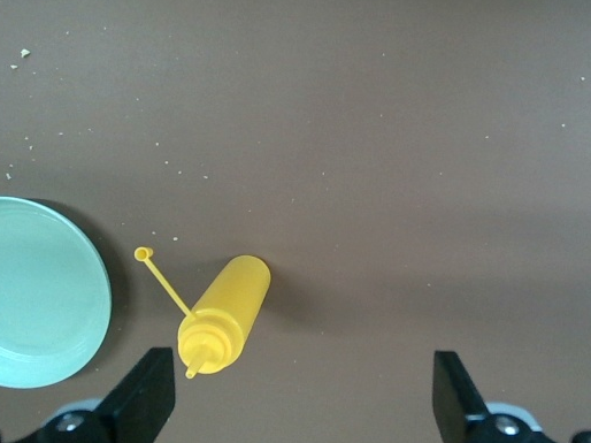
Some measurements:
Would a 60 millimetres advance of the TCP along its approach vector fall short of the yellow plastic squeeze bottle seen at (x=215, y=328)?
Yes

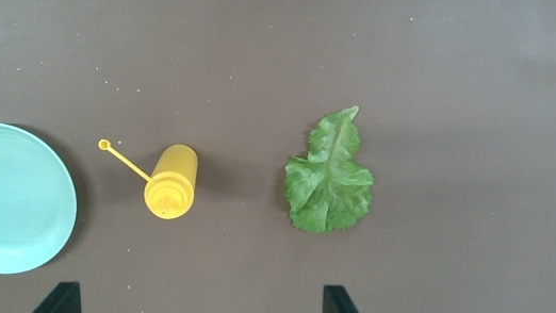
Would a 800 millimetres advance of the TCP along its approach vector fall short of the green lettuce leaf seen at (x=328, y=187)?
No

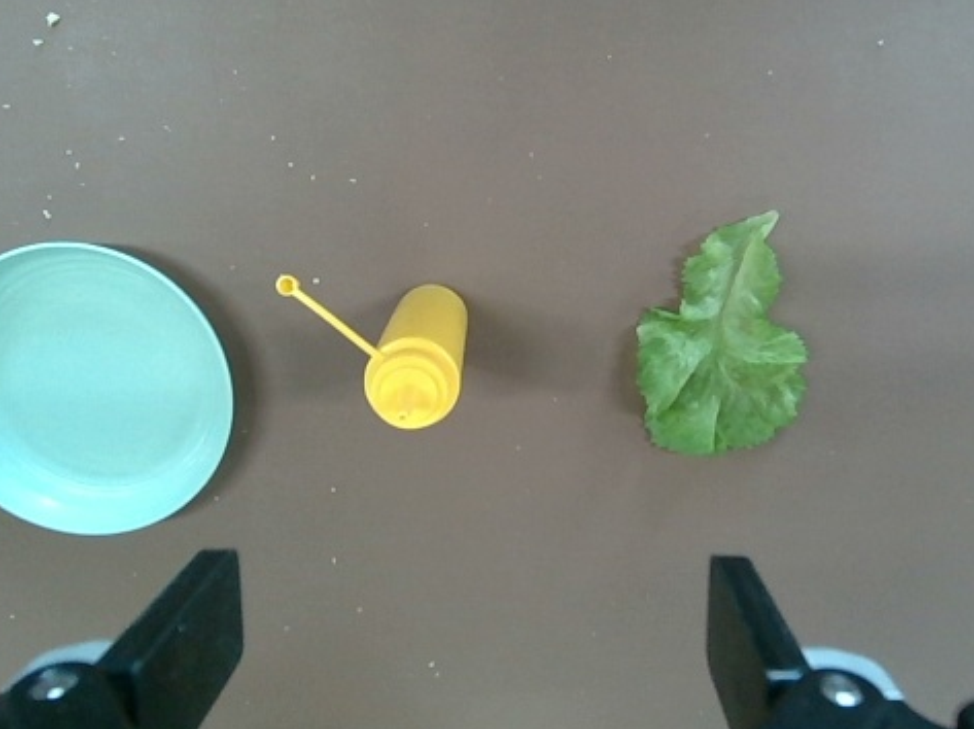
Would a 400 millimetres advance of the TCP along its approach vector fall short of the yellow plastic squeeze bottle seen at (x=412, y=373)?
No

